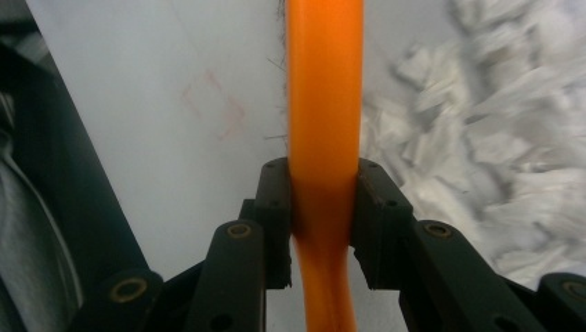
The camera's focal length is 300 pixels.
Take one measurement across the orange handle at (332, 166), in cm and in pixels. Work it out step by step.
Physical size ≈ 2.1 cm
Edges: (290, 166), (357, 166)
Size in pixels = 357 - 290 = 67 px
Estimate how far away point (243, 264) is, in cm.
6.0
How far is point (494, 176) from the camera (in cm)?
14.9
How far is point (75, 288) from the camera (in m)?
0.28
